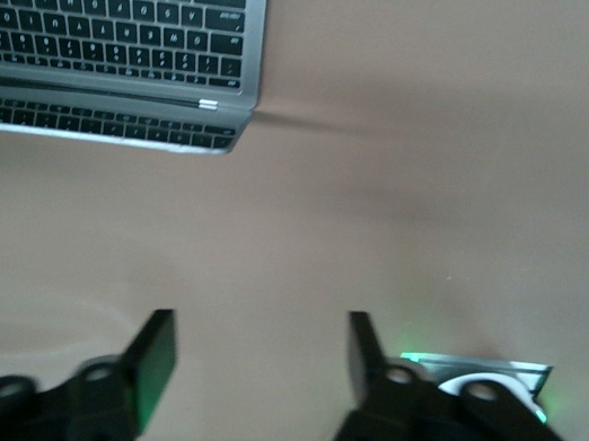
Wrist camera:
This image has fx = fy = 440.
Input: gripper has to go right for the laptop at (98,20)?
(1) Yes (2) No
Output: 2
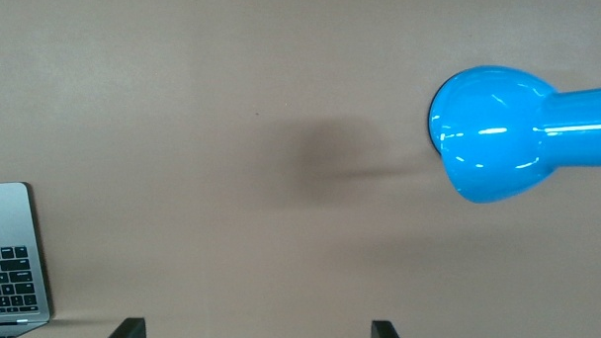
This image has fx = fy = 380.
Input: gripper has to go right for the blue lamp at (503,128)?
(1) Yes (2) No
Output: 1
